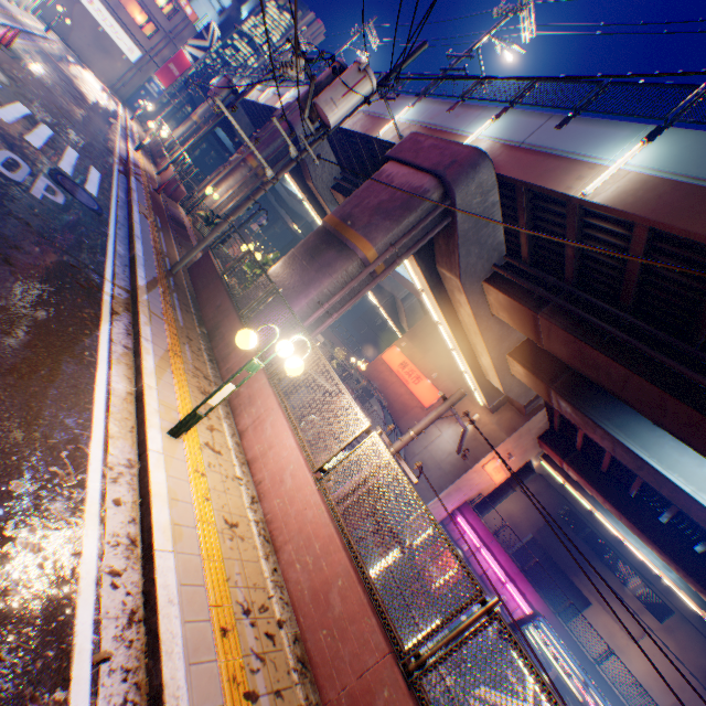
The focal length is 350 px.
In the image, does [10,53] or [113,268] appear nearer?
[113,268]

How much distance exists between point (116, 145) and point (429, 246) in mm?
18509

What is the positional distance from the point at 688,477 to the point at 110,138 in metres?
30.1

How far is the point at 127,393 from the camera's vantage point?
17.5 feet

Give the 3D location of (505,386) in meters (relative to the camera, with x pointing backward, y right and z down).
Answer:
(-18.98, 8.22, 1.81)

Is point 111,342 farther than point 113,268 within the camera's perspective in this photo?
No

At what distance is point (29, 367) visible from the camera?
4.21 m

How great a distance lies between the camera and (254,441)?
21.2 ft

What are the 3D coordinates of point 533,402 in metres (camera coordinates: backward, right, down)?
(-22.08, 11.28, 3.07)

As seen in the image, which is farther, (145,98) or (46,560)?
(145,98)

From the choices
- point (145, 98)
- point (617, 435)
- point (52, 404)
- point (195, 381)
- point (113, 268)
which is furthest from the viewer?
point (145, 98)

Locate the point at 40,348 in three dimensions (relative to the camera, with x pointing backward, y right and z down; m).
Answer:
(-4.57, -4.05, -0.06)

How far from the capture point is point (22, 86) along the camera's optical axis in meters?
12.4

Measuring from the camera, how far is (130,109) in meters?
42.1

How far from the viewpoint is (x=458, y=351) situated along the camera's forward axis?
18062 mm

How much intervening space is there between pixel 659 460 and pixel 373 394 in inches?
590

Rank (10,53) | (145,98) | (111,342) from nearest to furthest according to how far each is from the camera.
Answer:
(111,342) < (10,53) < (145,98)

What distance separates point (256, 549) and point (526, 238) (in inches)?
456

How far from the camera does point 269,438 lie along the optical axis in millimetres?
6336

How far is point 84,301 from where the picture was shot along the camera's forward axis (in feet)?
20.1

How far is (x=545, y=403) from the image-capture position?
77.5 ft

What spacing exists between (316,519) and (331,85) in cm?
1029

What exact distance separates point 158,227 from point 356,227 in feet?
24.8
